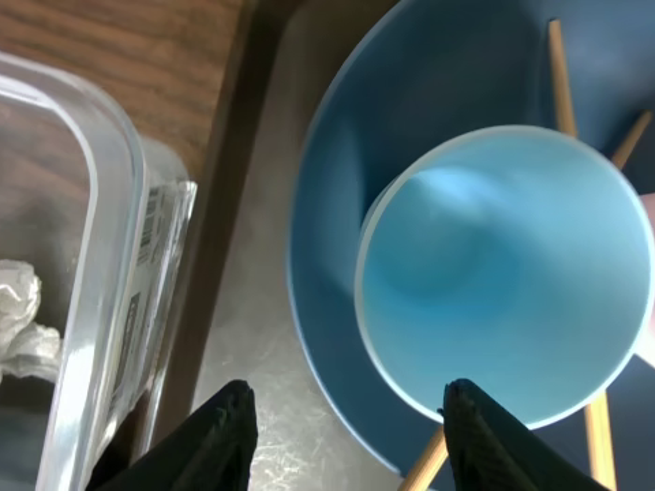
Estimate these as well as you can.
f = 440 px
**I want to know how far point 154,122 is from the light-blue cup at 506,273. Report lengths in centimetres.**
Around 15.2 centimetres.

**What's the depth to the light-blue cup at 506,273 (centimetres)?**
Depth: 16.7 centimetres.

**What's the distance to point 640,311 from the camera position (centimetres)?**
Its depth is about 10.9 centimetres.

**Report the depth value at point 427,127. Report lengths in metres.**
The camera is 0.182 metres from point 427,127.

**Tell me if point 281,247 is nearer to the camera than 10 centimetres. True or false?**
False.

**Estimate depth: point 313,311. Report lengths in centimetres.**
The camera is 15.5 centimetres from point 313,311.

